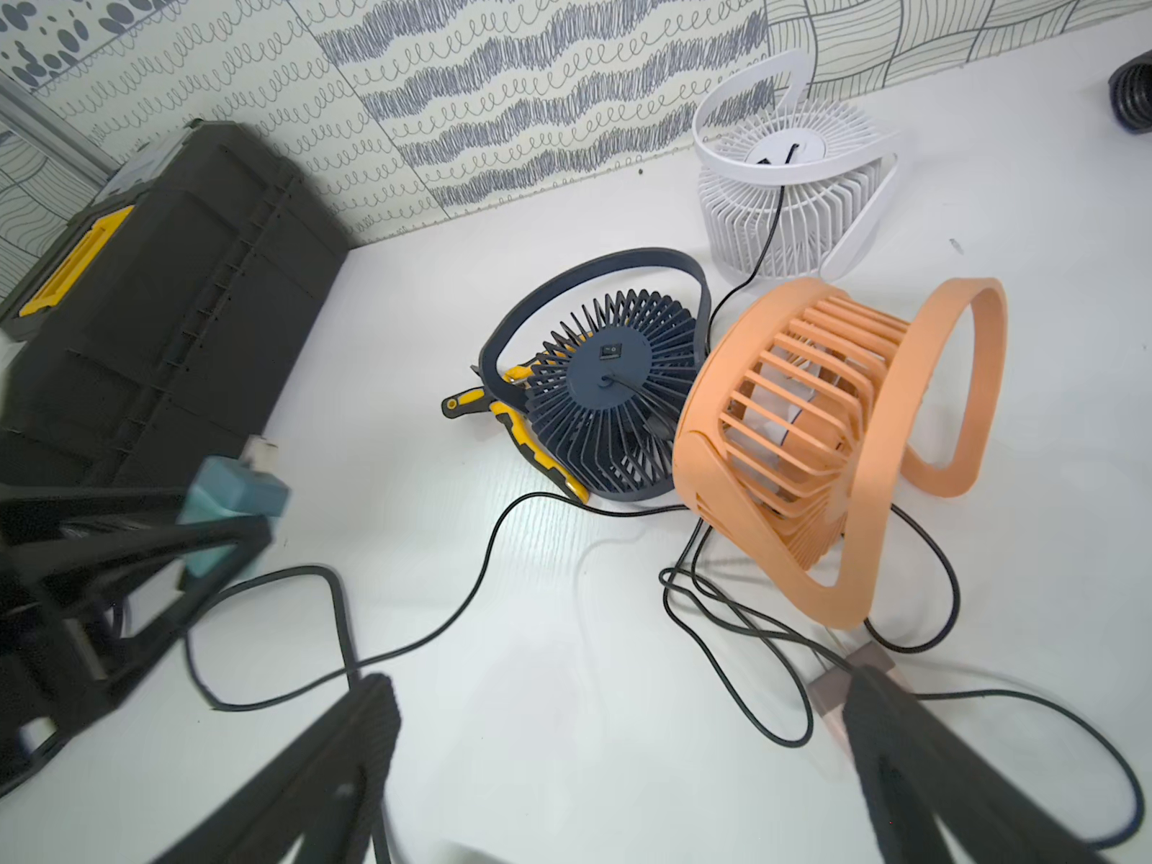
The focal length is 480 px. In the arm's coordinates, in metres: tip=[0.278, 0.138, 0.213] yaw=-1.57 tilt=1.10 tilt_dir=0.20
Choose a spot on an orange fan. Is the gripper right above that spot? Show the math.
Orange fan: at (793, 451)
Spot straight below the gripper: (754, 748)
Gap right in the image ~ 0.044 m
Gap up in the image ~ 0.091 m
Image right, in the arm's axes = (cos(yaw), sin(yaw)) = (cos(-1.57), sin(-1.57)) = (0.001, -1.000)
Image up, in the arm's axes = (-sin(yaw), cos(yaw)) = (1.000, 0.001)
Move = gap right * image right + gap up * image up = 0.044 * (0.001, -1.000) + 0.091 * (1.000, 0.001) = (0.091, -0.044) m
Goal = tip + move = (0.278, 0.138) + (0.091, -0.044) = (0.369, 0.094) m
Distance to move = sqrt(0.091**2 + (-0.044)**2) = 0.101 m
Lined up (within 0.02 m)? 0.101 >= 0.02, so no
